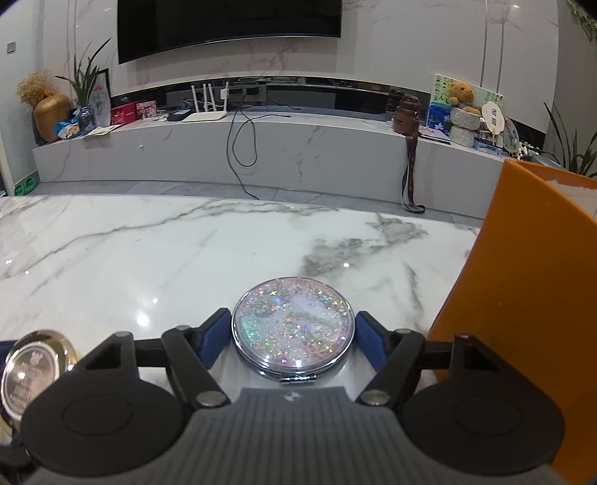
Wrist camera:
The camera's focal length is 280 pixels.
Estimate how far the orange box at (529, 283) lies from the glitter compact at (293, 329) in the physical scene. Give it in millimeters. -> around 103 millimeters
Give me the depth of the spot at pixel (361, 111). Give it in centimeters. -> around 120 centimeters
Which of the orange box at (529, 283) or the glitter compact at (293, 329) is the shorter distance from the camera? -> the orange box
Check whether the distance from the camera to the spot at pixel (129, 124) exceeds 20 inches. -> yep
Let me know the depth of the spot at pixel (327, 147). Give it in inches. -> around 42 inches
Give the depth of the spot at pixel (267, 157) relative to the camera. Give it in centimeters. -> around 113 centimeters
